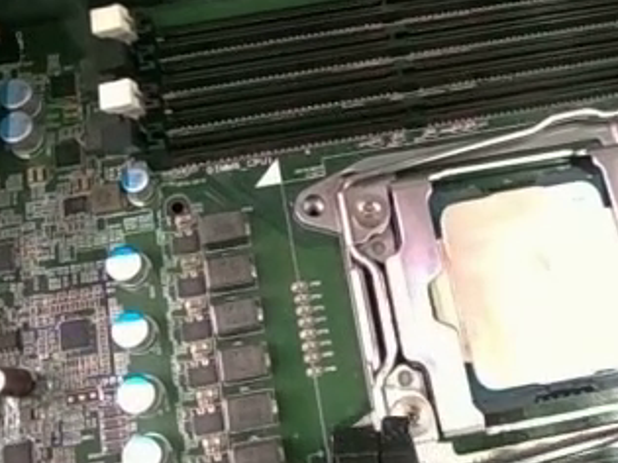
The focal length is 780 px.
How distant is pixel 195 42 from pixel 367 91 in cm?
4.5

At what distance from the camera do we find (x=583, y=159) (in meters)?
0.185

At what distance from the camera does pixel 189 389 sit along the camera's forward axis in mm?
178

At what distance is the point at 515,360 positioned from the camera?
171mm

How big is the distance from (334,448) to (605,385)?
0.216 feet

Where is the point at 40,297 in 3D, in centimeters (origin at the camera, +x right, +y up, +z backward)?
(-6.2, -1.5, -18.3)

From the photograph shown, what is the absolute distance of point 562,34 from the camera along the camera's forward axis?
19.7 cm

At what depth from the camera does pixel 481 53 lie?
0.637 feet

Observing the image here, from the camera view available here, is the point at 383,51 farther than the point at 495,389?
Yes

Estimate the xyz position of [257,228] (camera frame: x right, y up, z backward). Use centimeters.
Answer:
(-1.2, 0.1, -18.7)

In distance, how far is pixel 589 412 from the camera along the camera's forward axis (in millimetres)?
172

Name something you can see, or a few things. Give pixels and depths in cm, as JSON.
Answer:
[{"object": "cpu cover", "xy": [371, 248], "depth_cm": 18.2}]

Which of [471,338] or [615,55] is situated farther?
[615,55]

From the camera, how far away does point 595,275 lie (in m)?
0.175

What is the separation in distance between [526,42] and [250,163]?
78mm

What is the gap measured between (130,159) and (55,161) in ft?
0.067

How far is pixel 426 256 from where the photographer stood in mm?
178

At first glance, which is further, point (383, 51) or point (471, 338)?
point (383, 51)
